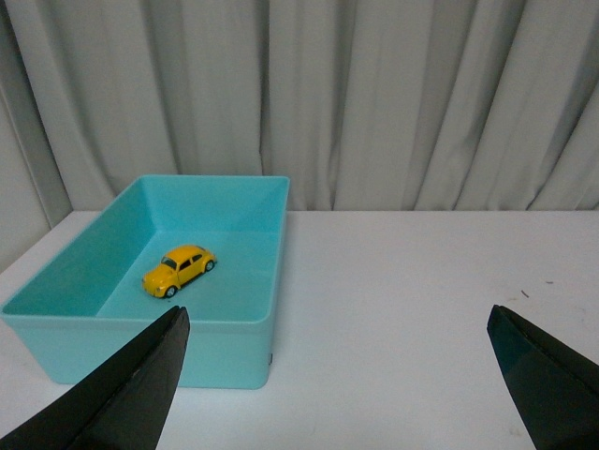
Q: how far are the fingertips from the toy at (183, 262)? 0.393 meters
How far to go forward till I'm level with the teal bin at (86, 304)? 0.254 meters
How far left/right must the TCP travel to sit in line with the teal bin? 0.256 meters left
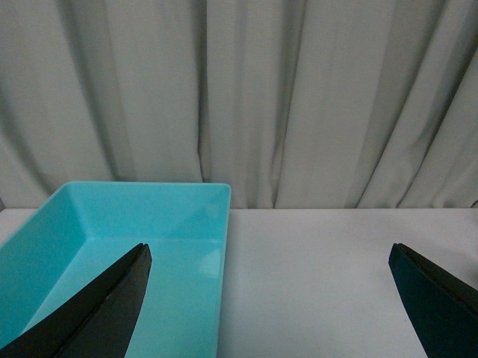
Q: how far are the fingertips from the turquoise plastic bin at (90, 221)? 0.431 meters
